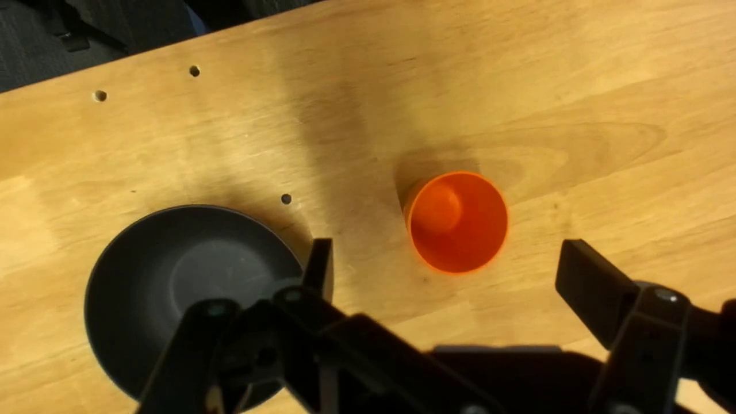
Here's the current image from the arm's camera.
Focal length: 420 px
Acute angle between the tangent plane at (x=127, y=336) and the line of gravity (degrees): 24°
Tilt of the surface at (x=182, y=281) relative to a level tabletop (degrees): 2°
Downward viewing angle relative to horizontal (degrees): 81°
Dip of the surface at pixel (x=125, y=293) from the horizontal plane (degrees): 62°
